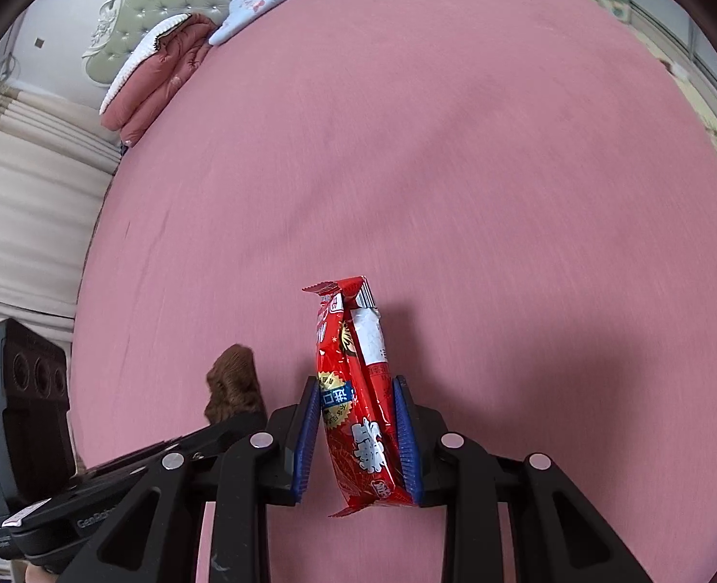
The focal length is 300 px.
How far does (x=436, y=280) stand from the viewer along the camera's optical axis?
0.16 metres

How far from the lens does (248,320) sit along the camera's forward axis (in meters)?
0.23

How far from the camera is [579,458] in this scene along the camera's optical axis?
0.10 metres

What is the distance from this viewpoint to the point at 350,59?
0.26 metres

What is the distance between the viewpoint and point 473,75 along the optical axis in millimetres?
181

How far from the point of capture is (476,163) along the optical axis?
164mm

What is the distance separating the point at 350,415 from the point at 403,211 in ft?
0.42

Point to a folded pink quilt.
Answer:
(158, 77)

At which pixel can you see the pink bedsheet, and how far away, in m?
(404, 155), 0.190 m

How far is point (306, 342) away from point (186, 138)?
537mm

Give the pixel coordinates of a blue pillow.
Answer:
(251, 6)

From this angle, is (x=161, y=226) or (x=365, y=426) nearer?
(x=365, y=426)

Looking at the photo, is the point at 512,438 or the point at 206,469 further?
the point at 512,438

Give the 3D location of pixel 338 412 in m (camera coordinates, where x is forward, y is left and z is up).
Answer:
(0.107, 0.007, -0.046)

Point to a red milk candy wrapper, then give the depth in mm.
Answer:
(357,373), 112 mm

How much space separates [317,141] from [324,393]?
0.711 ft

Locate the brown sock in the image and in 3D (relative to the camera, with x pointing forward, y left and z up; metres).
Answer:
(236, 388), at (0.139, 0.063, -0.049)

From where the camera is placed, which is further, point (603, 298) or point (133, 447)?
point (133, 447)

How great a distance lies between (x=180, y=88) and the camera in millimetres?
848

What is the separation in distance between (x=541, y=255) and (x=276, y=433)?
14.7 centimetres

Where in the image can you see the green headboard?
(130, 30)

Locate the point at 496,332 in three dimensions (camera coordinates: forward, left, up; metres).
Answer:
(0.138, -0.070, -0.020)

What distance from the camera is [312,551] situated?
0.486 ft
